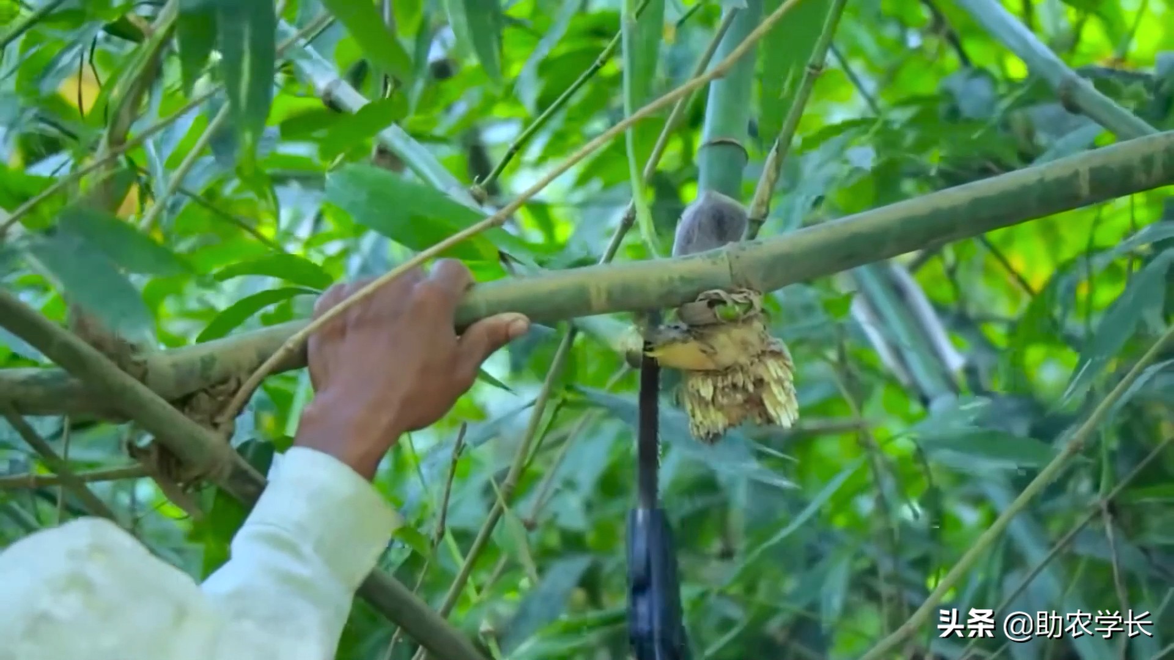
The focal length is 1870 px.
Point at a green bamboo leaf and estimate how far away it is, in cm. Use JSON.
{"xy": [405, 210], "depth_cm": 131.0}
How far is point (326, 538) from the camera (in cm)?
116.9
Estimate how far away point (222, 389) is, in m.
1.17
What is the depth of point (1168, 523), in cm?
174.4
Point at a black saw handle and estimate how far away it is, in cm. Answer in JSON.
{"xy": [654, 590], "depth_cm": 124.1}
